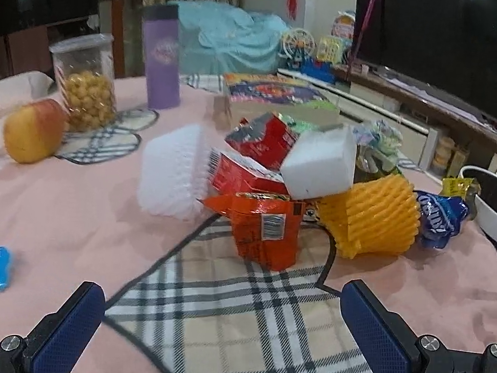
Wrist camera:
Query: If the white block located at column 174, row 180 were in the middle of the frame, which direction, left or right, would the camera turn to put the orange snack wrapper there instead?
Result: right
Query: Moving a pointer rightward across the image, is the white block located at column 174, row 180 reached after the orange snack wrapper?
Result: no
